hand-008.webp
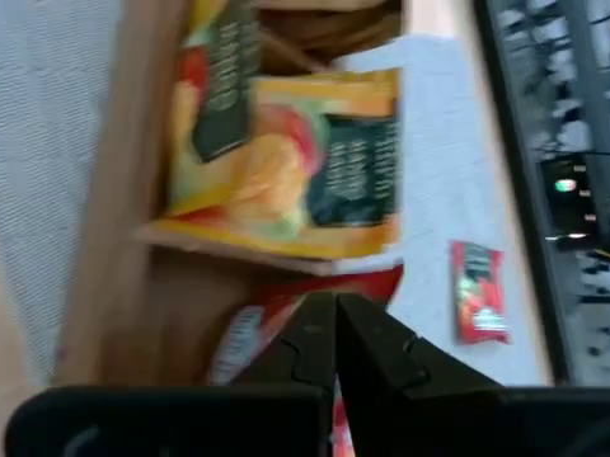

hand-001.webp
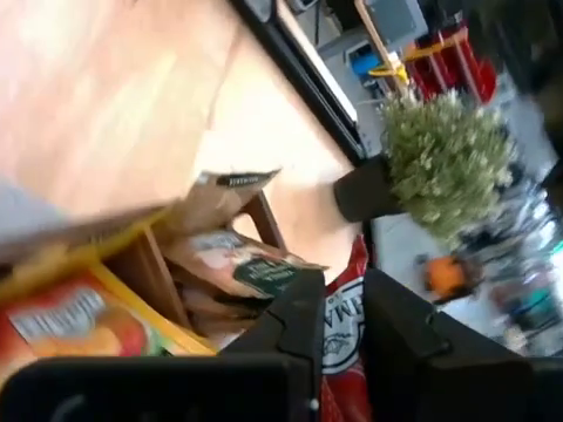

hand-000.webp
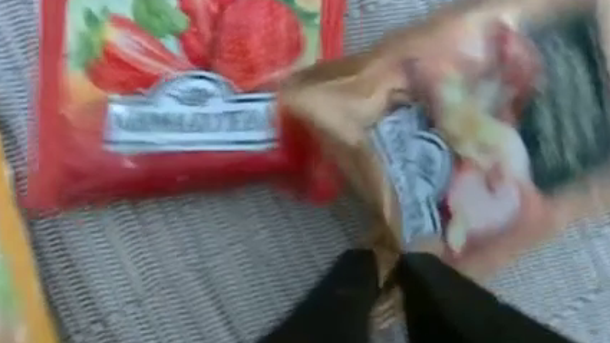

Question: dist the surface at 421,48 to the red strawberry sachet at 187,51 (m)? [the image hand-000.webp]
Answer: Approx. 0.049 m.

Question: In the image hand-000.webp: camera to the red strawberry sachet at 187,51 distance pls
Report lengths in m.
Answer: Approx. 0.094 m.

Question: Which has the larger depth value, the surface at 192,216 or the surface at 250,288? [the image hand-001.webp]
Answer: The surface at 192,216.

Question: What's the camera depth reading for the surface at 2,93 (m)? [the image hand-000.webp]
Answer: Approx. 0.090 m.

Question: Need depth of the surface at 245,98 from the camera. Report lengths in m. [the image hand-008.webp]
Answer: Approx. 0.132 m.

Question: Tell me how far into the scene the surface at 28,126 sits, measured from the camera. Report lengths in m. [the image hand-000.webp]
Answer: Approx. 0.093 m.

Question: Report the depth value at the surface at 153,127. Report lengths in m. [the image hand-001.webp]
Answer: Approx. 0.276 m.

